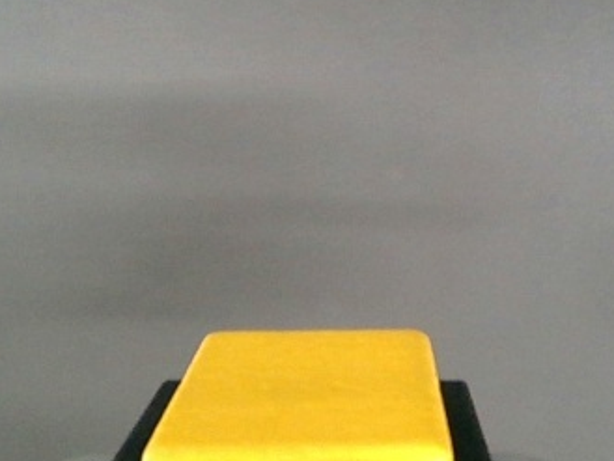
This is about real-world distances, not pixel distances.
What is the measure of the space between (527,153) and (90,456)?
1.013 ft

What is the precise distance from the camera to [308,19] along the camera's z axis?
0.339m

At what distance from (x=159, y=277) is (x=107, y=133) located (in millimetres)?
82

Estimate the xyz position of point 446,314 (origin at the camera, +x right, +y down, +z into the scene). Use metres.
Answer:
(0.073, 0.044, 0.379)

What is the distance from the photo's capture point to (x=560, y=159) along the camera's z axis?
0.342m

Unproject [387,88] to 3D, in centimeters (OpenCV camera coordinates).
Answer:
(3.9, -6.9, 34.4)

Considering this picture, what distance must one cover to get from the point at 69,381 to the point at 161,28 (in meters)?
0.212

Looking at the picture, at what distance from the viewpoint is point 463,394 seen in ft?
0.501

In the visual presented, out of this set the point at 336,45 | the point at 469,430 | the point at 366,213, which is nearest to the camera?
the point at 469,430

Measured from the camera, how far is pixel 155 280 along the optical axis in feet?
1.311

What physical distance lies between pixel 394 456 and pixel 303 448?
14 mm

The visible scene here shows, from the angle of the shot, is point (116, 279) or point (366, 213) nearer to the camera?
point (366, 213)

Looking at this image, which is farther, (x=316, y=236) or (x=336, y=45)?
(x=316, y=236)

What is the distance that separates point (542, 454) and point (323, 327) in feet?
0.459

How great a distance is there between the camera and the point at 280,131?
360 millimetres

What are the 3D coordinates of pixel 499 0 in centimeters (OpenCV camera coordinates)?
(8.9, -10.6, 32.2)

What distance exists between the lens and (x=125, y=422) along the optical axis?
43.5 cm

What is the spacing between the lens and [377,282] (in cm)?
37.9

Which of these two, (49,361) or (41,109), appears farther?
(49,361)

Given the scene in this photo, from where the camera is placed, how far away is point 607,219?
0.348 meters

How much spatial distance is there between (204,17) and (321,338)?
0.237 m

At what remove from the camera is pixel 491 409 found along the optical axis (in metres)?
0.395

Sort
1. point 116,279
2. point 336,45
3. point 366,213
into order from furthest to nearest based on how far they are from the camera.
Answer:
point 116,279
point 366,213
point 336,45
